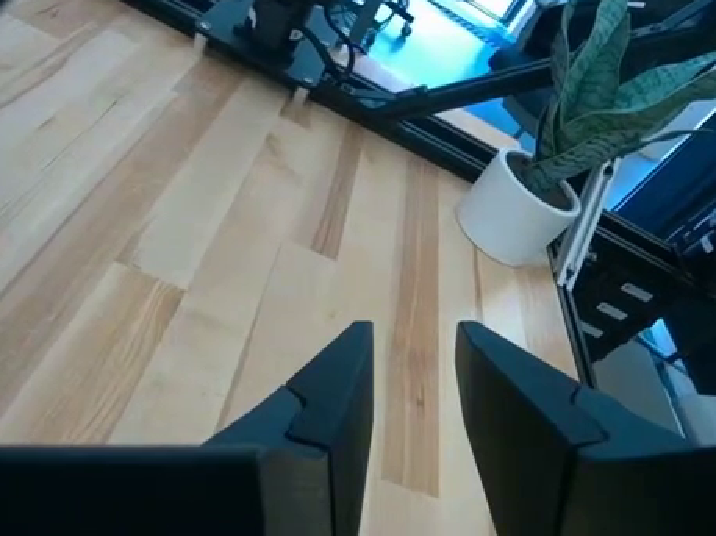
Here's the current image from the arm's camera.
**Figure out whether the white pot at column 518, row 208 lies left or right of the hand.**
Right, I think.

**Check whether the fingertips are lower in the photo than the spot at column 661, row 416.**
No.

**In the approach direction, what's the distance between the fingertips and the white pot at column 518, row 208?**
Around 35.0 cm forward.

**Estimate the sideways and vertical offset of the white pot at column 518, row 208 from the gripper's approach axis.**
It's 12.1 cm right and 5.7 cm down.

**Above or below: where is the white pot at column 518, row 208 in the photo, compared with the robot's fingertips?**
The white pot at column 518, row 208 appears above the robot's fingertips in the photo.

